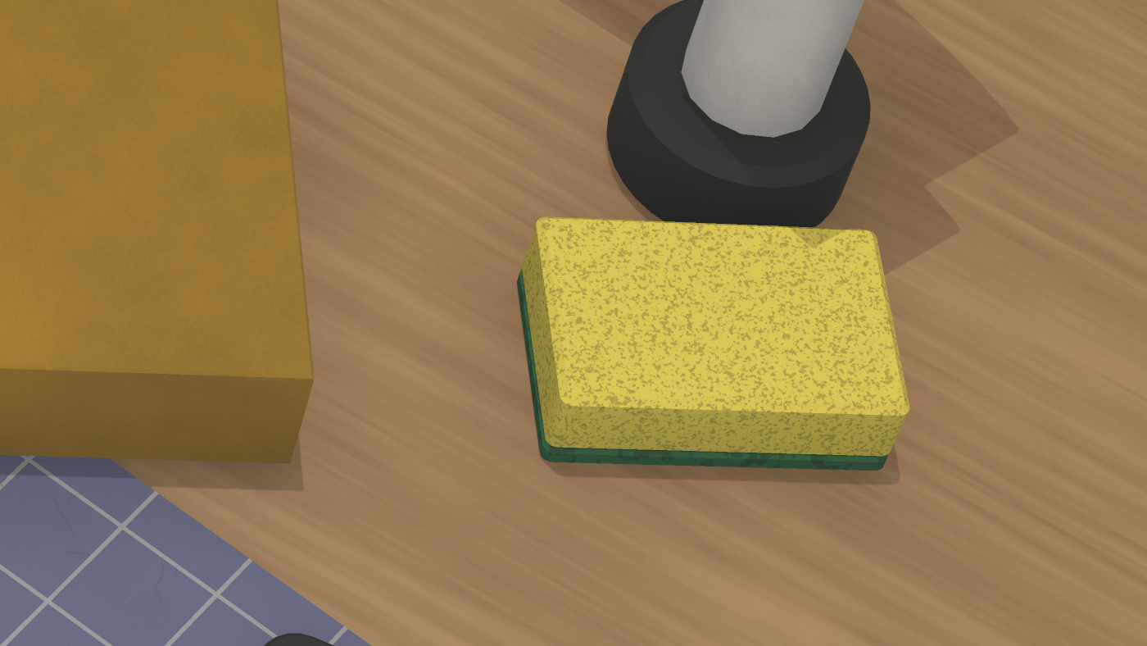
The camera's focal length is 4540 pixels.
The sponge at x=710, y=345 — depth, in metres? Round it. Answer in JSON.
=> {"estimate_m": 1.2}
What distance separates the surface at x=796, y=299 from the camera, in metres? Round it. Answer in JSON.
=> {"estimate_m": 1.2}
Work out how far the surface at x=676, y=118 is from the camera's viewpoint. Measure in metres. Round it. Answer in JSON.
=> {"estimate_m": 1.3}
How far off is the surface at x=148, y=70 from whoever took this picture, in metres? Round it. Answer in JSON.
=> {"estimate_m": 1.2}
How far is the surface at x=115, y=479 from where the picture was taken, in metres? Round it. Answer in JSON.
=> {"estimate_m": 1.2}
